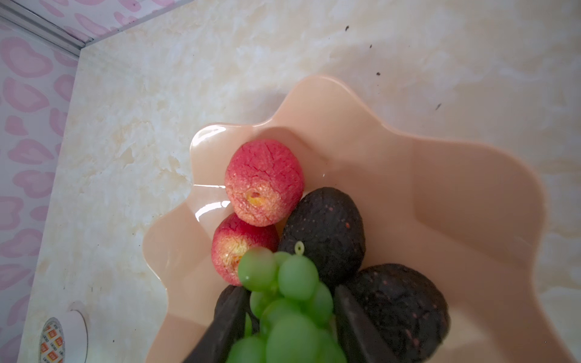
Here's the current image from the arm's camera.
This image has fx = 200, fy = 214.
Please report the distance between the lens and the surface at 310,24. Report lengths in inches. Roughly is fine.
around 8 inches
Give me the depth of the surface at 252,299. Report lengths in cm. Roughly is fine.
around 9 centimetres
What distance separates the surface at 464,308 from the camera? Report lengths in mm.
around 105 millimetres
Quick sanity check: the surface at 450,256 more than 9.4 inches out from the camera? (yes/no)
no
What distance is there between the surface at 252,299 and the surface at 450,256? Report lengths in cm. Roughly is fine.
around 11 centimetres
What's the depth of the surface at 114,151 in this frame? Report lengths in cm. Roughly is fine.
around 34 centimetres
